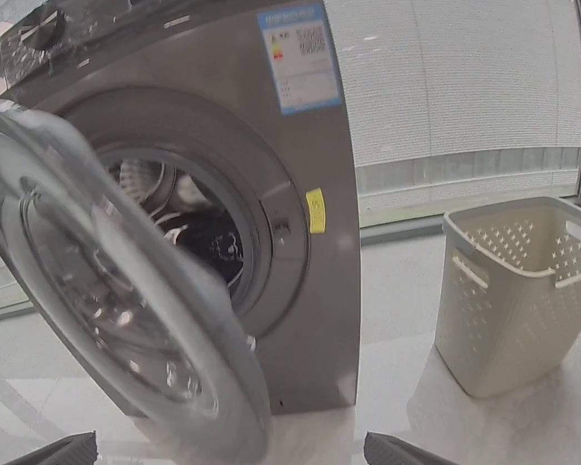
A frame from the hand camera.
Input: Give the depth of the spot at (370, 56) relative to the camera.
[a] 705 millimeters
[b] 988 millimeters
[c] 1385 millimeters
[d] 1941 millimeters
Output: [b] 988 millimeters
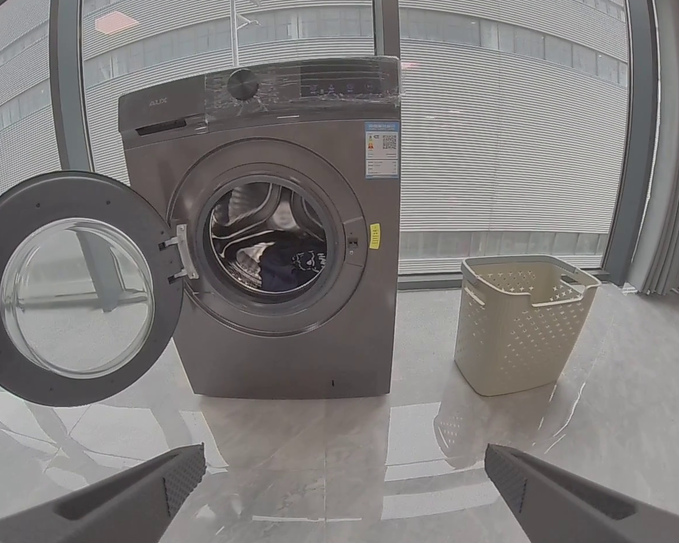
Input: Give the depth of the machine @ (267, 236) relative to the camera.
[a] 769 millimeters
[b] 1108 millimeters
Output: [a] 769 millimeters
